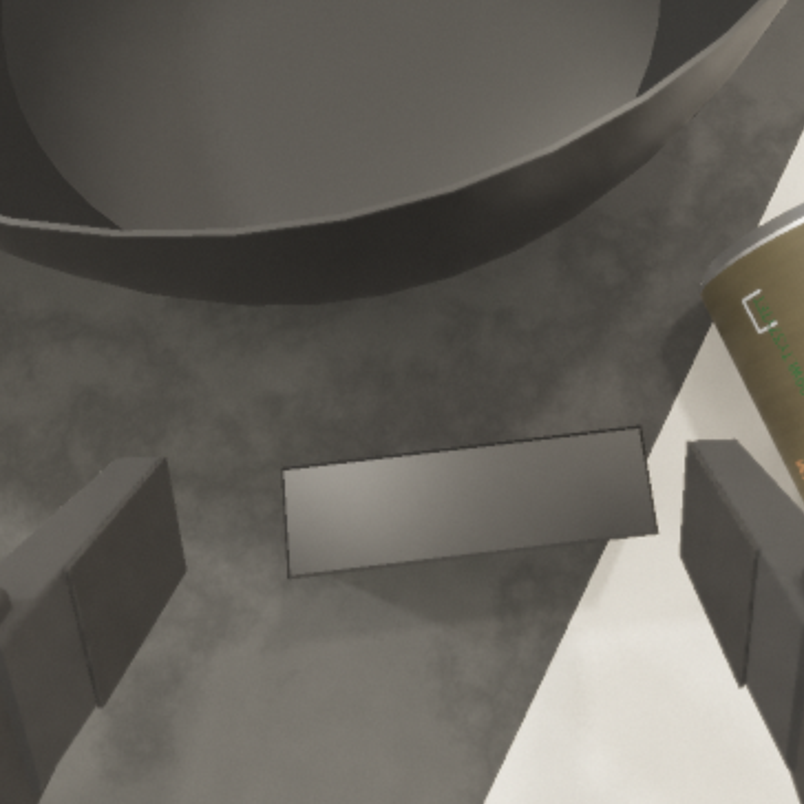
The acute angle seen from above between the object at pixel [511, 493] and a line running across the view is 6 degrees.
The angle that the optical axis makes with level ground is 77 degrees.
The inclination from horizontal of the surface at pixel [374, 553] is 1 degree.
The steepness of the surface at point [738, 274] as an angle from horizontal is 61 degrees.
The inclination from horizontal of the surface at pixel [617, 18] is 0 degrees.
